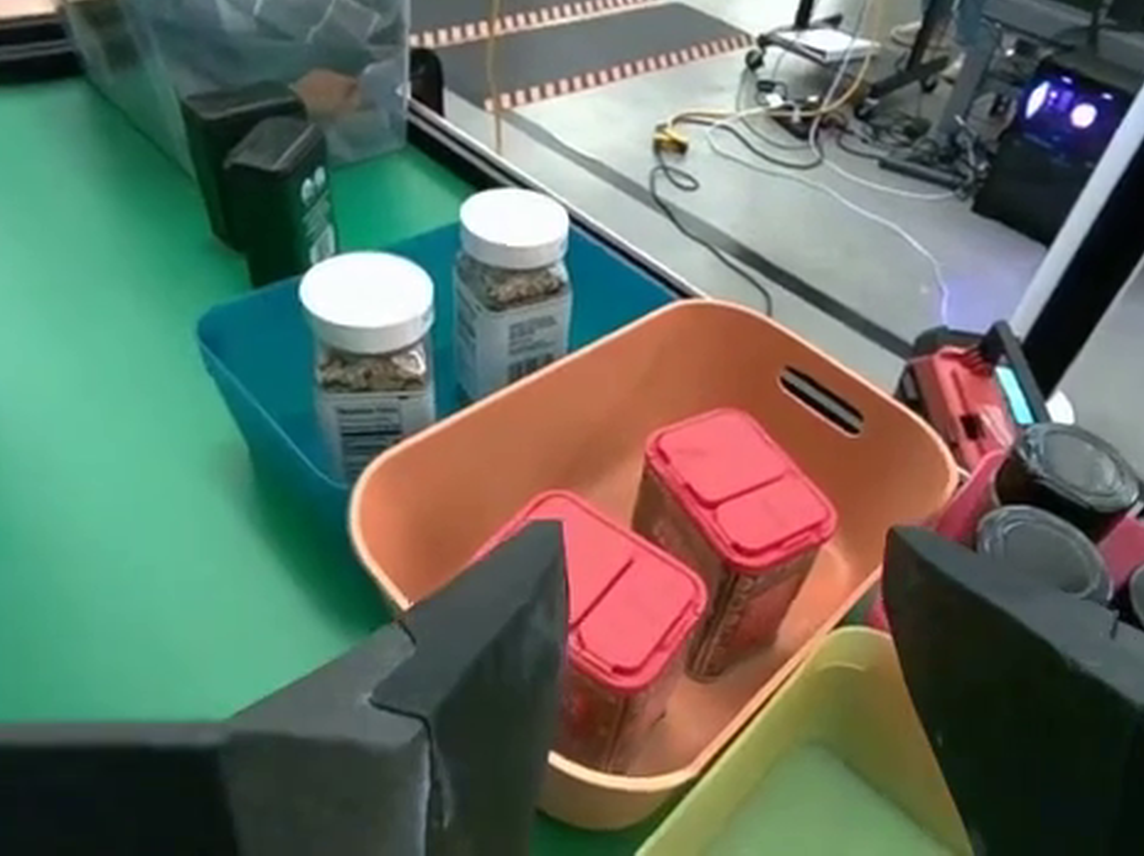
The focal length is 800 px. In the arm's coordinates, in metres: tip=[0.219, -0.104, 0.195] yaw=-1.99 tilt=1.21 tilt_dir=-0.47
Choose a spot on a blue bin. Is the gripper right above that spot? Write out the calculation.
Blue bin: pixel (257, 343)
Spot straight below the gripper: below the image
Offset right in the image ≈ -0.172 m
Offset up in the image ≈ 0.216 m
Image right, in the arm's axes = (cos(yaw), sin(yaw)) = (cos(-1.99), sin(-1.99)) = (-0.407, -0.913)
Image up, in the arm's axes = (-sin(yaw), cos(yaw)) = (0.913, -0.407)
Move = offset right * image right + offset up * image up = -0.172 * (-0.407, -0.913) + 0.216 * (0.913, -0.407) = (0.267, 0.069) m
New position = tip + move = (0.219, -0.104) + (0.267, 0.069) = (0.486, -0.035) m
Distance to move = sqrt(0.267^2 + 0.069^2) = 0.276 m
Lined up (within 0.02 m)? 0.276 >= 0.02, so no
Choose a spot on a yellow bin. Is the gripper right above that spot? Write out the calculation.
Yellow bin: pixel (825, 783)
Spot straight below the gripper: below the image
Offset right in the image ≈ 0.078 m
Offset up in the image ≈ 0.061 m
Image right, in the arm's axes = (cos(yaw), sin(yaw)) = (cos(-1.99), sin(-1.99)) = (-0.407, -0.913)
Image up, in the arm's axes = (-sin(yaw), cos(yaw)) = (0.913, -0.407)
Move = offset right * image right + offset up * image up = 0.078 * (-0.407, -0.913) + 0.061 * (0.913, -0.407) = (0.024, -0.096) m
New position = tip + move = (0.219, -0.104) + (0.024, -0.096) = (0.243, -0.200) m
Distance to move = sqrt(0.024^2 + (-0.096)^2) = 0.099 m
Lined up (within 0.02 m)? 0.099 >= 0.02, so no
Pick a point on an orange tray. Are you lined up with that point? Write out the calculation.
Orange tray: pixel (704, 360)
Spot straight below the gripper: below the image
Offset right in the image ≈ 0.030 m
Offset up in the image ≈ 0.231 m
Image right, in the arm's axes = (cos(yaw), sin(yaw)) = (cos(-1.99), sin(-1.99)) = (-0.407, -0.913)
Image up, in the arm's axes = (-sin(yaw), cos(yaw)) = (0.913, -0.407)
Move = offset right * image right + offset up * image up = 0.030 * (-0.407, -0.913) + 0.231 * (0.913, -0.407) = (0.199, -0.121) m
New position = tip + move = (0.219, -0.104) + (0.199, -0.121) = (0.418, -0.225) m
Distance to move = sqrt(0.199^2 + (-0.121)^2) = 0.233 m
Lined up (within 0.02 m)? 0.233 >= 0.02, so no
